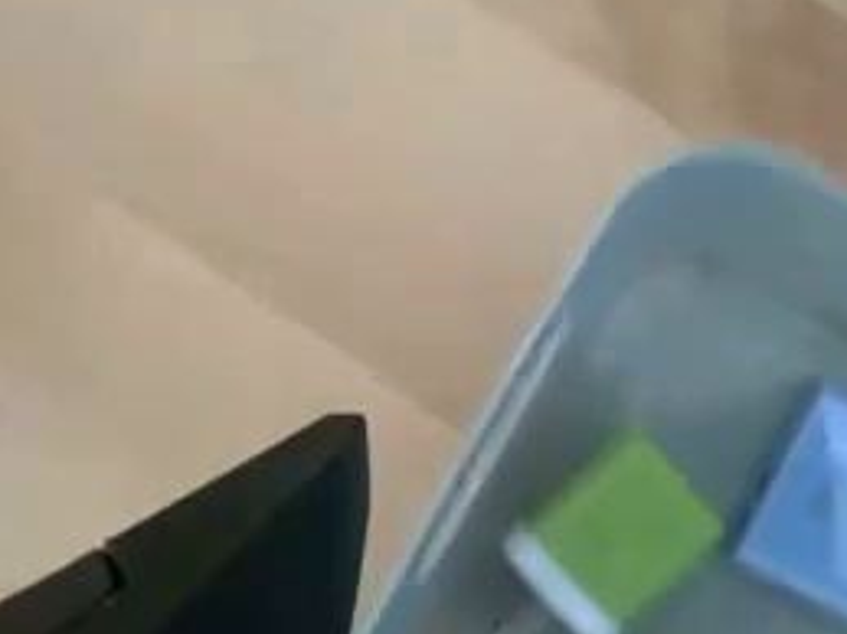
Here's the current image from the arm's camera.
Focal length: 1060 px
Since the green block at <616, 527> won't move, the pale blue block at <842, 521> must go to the left in the image to meet it.
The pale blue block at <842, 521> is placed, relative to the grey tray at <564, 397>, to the right in this shot.
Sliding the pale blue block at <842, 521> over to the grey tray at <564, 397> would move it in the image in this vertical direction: up.
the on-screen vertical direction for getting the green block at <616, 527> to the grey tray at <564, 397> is up
